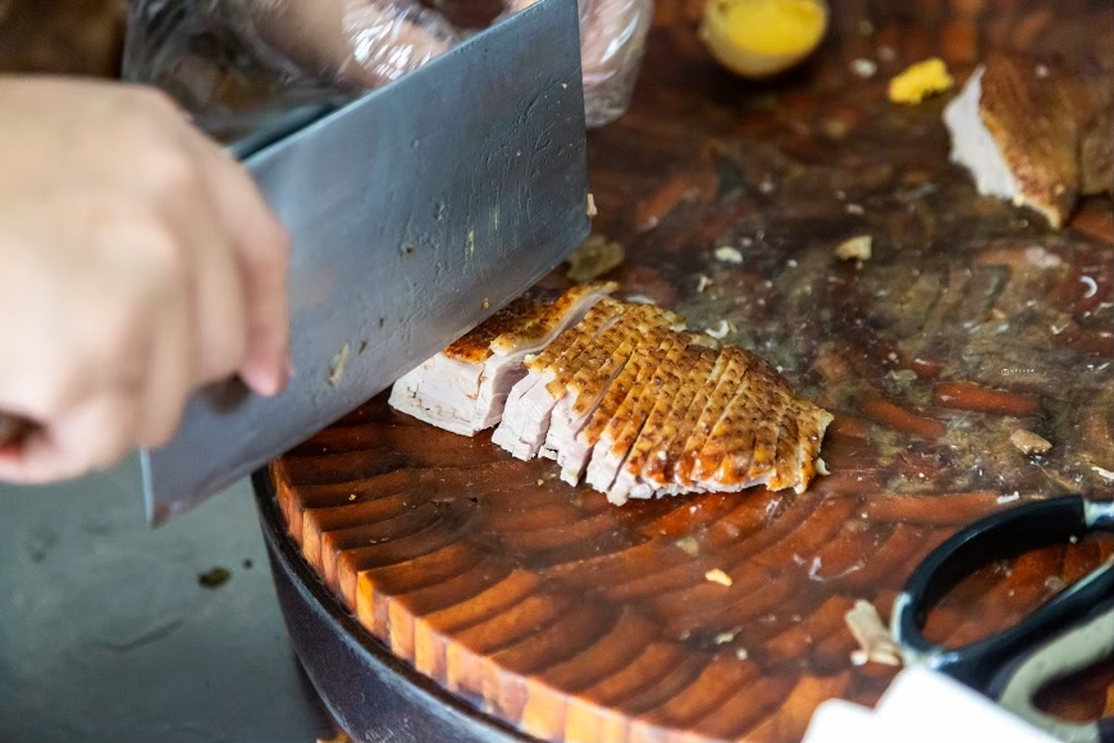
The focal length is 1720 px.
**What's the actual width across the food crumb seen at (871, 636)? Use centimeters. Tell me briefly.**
1.3 centimetres

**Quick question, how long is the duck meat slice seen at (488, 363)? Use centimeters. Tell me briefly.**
8.6 centimetres.

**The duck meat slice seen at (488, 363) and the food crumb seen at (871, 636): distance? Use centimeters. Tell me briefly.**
Around 16.6 centimetres, point to point.

